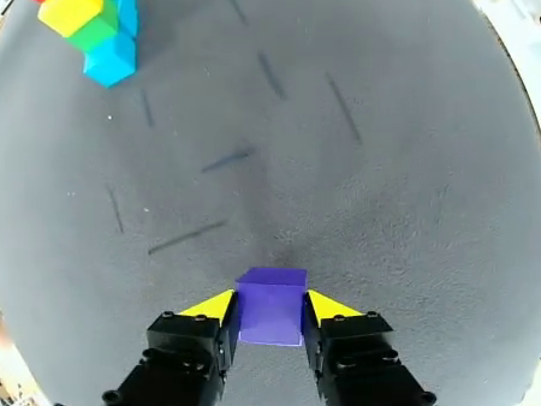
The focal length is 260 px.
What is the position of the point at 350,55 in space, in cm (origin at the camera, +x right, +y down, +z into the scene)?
(5.0, -9.3, 13.6)

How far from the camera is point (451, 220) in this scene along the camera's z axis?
0.431 feet

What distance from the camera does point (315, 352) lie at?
3.14 inches

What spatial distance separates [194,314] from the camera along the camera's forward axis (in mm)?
86

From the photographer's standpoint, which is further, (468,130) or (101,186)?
(101,186)

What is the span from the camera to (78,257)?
159 mm

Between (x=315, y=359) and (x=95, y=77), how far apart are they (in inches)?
8.46

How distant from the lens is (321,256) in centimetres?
14.0

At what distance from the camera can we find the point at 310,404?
0.470ft

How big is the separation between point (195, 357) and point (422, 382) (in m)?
0.182

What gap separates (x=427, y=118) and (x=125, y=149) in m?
0.200

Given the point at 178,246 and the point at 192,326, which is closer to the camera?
the point at 192,326

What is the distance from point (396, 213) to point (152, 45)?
206mm

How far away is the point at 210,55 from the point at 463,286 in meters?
0.232

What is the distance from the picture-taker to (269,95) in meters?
0.141

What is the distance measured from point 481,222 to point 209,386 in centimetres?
18.0

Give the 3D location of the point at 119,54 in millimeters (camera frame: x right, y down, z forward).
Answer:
(-104, -100, 128)

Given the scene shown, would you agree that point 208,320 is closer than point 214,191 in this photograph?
Yes

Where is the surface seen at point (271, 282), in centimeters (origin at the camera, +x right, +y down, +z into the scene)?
(0.0, 3.4, 10.5)

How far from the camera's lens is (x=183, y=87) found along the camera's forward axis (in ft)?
0.482

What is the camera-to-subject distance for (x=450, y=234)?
5.18 inches
